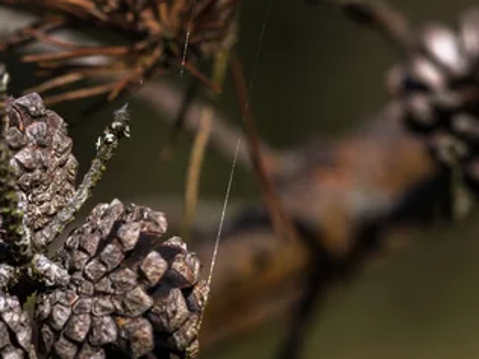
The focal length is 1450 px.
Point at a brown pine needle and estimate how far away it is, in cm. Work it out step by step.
Pixel: (196, 171)
Edges: (184, 238), (206, 108)
Apparent size = √((206 − 184)² + (238 − 108)²) = 132 px
Real size ≈ 3.0 cm
Depth = focal length × real size ÷ apparent size = 1450 × 3.0 ÷ 132 = 33.0 cm
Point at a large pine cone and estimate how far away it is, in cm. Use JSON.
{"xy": [122, 303], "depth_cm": 25.6}
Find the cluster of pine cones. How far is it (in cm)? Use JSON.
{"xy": [3, 299], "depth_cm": 25.4}
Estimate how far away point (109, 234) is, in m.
0.26
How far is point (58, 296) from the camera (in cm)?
25.9
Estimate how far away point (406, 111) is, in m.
0.39
